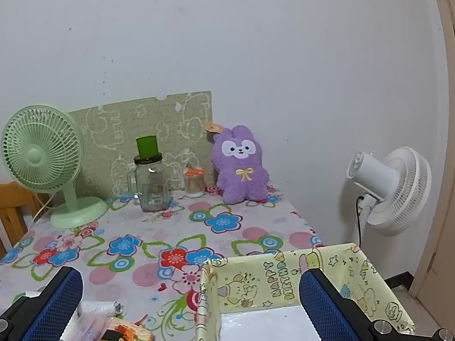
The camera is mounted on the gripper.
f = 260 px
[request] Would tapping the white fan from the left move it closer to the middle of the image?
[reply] no
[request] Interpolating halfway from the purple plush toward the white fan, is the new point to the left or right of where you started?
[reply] right
